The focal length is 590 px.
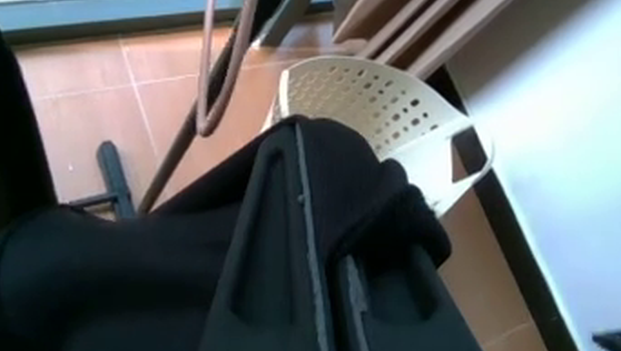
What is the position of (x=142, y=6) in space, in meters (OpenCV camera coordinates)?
(-0.411, -0.412, 1.409)

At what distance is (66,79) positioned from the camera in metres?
1.281

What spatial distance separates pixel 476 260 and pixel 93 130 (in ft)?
3.259

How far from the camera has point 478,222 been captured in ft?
5.274

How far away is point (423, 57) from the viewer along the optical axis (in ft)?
4.752

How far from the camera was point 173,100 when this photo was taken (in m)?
1.382

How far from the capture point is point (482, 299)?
1.500 m

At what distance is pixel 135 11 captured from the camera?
139.3 cm

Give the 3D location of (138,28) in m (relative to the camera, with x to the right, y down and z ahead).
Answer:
(-0.421, -0.360, 1.415)

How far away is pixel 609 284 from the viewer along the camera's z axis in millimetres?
1388

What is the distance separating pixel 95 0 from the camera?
1.356 m

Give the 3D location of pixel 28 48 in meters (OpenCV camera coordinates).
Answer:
(-0.631, -0.285, 1.271)

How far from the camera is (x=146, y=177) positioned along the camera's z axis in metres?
1.267

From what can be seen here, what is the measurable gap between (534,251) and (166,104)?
988 mm
